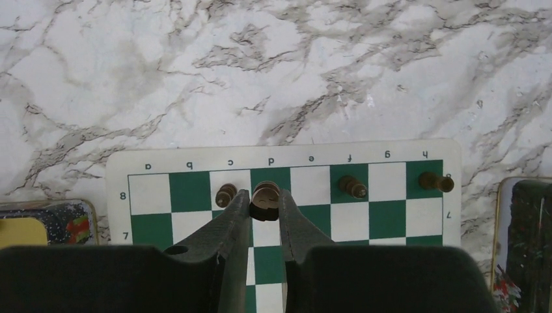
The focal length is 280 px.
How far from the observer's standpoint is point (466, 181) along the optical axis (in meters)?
0.275

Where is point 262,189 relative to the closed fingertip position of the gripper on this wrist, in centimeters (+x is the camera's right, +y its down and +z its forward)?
(-0.2, -0.3, 0.4)

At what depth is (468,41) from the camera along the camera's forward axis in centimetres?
26.7

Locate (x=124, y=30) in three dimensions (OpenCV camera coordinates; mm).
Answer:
(-138, -115, 249)

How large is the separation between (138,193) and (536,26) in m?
0.409

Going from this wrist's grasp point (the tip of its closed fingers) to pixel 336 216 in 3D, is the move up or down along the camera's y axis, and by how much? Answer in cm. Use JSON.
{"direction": "down", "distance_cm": 3.5}

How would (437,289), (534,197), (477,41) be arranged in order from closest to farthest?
(437,289) < (534,197) < (477,41)

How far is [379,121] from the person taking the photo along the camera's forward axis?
266 mm

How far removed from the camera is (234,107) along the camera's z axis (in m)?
0.258

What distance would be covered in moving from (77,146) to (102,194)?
0.049m

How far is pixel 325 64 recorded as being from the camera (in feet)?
0.854

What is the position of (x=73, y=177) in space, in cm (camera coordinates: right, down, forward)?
(-18.6, 1.6, 25.3)

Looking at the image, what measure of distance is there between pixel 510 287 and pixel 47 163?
441mm

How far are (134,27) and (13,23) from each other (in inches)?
4.01

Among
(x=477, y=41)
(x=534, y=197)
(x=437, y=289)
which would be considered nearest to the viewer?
(x=437, y=289)

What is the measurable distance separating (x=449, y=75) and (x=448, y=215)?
0.136 meters

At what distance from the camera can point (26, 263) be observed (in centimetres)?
3.3

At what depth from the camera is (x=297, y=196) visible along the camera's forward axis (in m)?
0.265

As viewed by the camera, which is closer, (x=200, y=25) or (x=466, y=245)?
(x=200, y=25)

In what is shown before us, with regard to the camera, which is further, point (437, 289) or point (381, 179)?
point (381, 179)

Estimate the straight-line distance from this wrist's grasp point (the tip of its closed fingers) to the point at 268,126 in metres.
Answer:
0.122

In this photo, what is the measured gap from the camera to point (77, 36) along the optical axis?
0.247 m

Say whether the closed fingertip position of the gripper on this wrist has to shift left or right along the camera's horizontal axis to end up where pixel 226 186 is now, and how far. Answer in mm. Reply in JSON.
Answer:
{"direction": "left", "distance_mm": 39}

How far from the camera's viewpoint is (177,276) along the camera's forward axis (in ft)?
0.143

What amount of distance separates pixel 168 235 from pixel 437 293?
26.4 centimetres

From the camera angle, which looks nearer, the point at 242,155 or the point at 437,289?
the point at 437,289

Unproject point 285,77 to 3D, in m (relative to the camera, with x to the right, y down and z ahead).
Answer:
(0.006, -0.075, 0.259)
